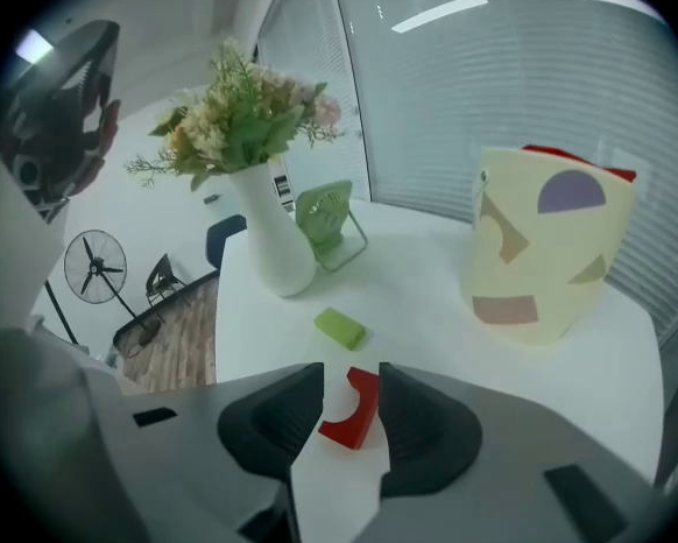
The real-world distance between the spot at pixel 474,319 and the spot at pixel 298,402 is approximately 21.2 centimetres.
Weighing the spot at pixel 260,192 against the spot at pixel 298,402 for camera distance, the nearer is the spot at pixel 298,402.
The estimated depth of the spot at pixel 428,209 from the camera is 52.8 centimetres.
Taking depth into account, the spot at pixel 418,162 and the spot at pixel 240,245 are 66.6 centimetres apart.
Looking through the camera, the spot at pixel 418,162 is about 47.4 centimetres away.
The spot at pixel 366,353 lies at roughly 18.1 centimetres from the camera.
